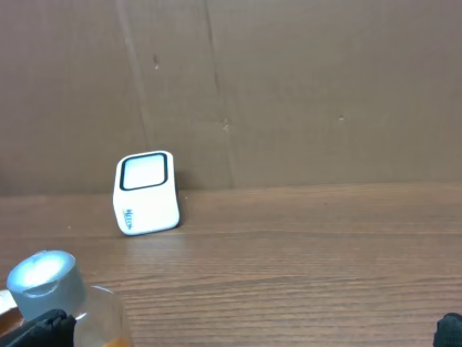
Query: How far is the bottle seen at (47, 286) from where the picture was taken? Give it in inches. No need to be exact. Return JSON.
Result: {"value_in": 7}
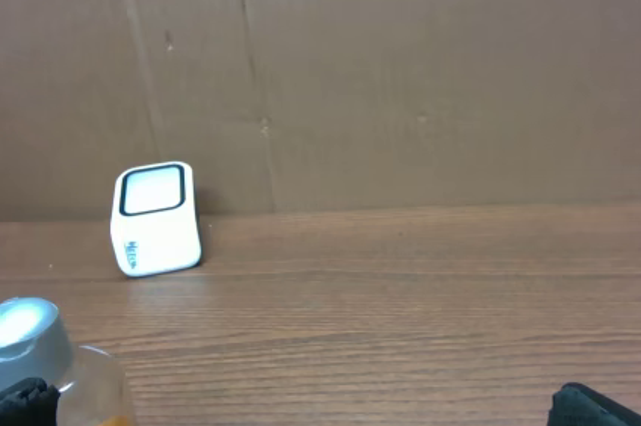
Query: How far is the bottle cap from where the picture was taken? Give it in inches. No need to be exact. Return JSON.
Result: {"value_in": 7}
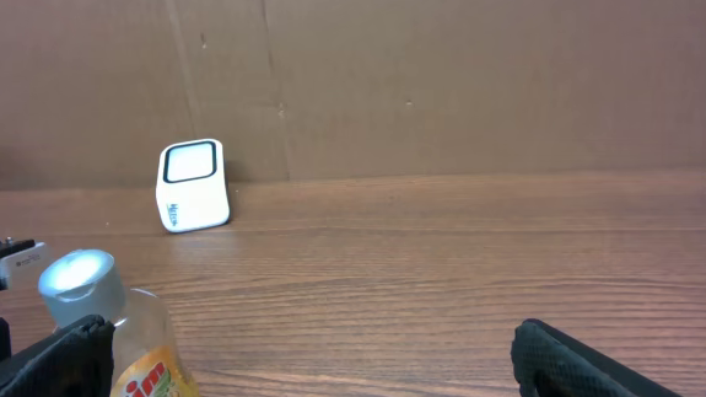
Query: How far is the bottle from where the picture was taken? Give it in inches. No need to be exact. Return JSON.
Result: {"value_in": 7}
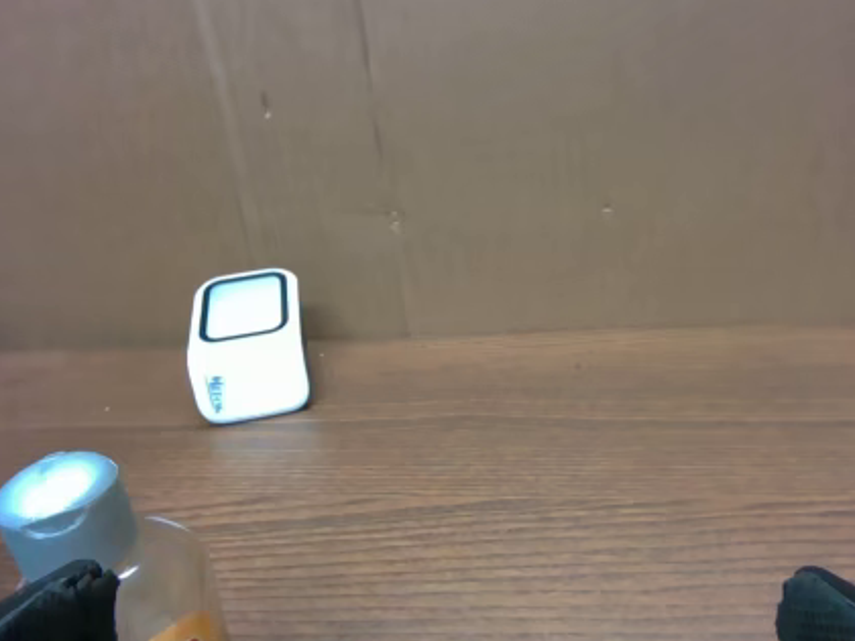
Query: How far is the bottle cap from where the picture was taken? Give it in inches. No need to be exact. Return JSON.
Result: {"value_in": 7}
